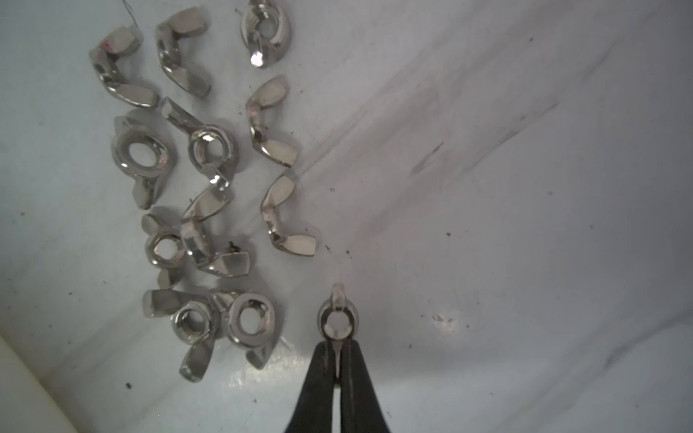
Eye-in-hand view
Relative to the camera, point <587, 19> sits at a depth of 9.4 cm.
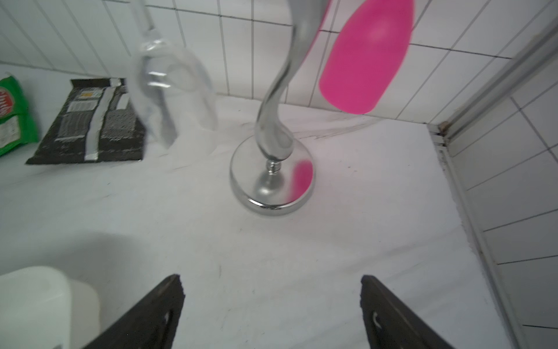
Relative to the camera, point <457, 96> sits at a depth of 39.4 cm.
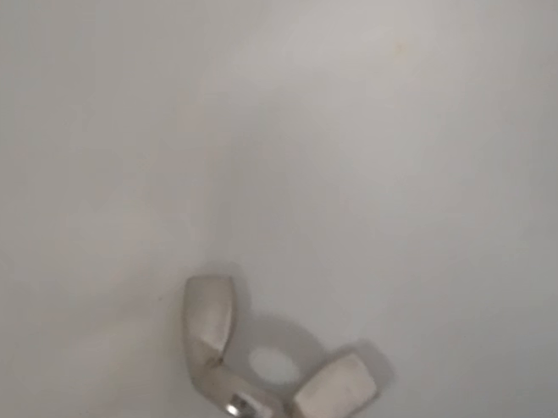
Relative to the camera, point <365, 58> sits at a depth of 9.1 cm.
